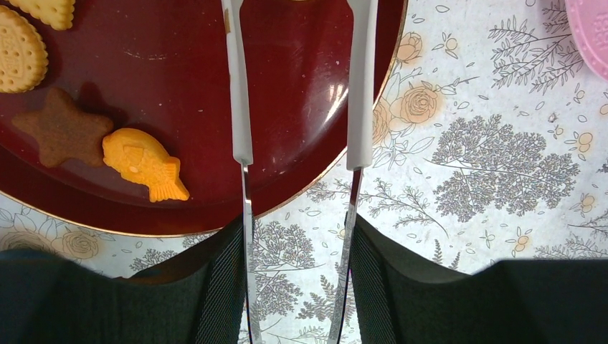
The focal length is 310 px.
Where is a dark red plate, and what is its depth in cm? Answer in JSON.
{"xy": [138, 59], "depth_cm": 19.2}
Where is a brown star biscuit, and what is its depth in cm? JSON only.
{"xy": [68, 130], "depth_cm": 18.7}
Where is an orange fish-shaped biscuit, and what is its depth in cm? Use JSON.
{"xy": [135, 154], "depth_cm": 19.5}
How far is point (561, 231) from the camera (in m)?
0.272
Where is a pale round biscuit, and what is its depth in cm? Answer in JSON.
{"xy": [24, 61], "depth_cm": 17.7}
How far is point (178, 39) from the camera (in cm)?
19.0
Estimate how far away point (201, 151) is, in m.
0.217
